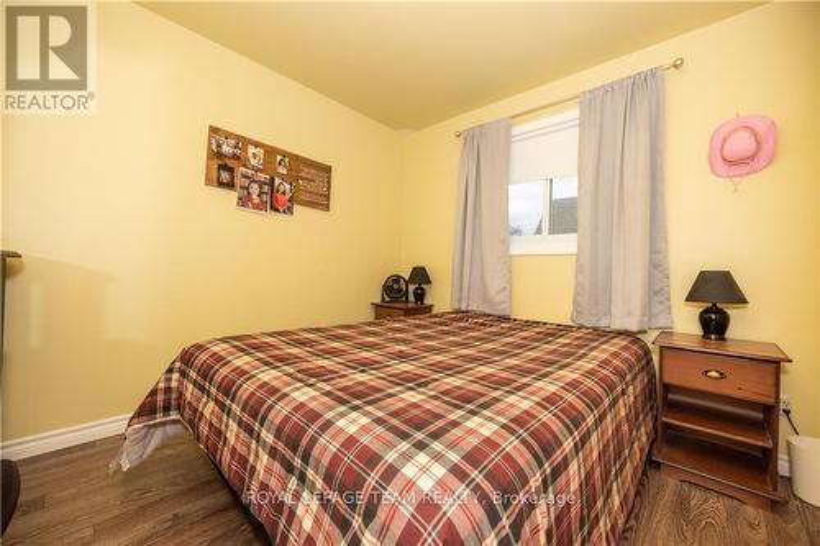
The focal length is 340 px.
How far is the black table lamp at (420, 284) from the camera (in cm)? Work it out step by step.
Edges: (413, 266), (424, 303)
True size ≈ 36.4 cm
Size in the image = √((424 - 413)² + (303 - 266)²) = 39 px
Depth = focal length × true size / size in the image = 340 × 36.4 / 39 = 317.3 cm
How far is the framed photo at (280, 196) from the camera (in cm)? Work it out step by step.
Edges: (283, 178), (281, 213)
True size ≈ 27.5 cm
Size in the image = √((283 - 281)² + (213 - 178)²) = 35 px
Depth = focal length × true size / size in the image = 340 × 27.5 / 35 = 267.1 cm
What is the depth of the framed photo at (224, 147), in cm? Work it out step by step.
Edges: (210, 144), (241, 149)
True size ≈ 21.5 cm
Size in the image = √((241 - 210)² + (149 - 144)²) = 31 px
Depth = focal length × true size / size in the image = 340 × 21.5 / 31 = 235.8 cm
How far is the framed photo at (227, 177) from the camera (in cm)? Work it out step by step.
Edges: (225, 163), (225, 188)
True size ≈ 17.2 cm
Size in the image = 188 - 163 = 25 px
Depth = focal length × true size / size in the image = 340 × 17.2 / 25 = 233.9 cm
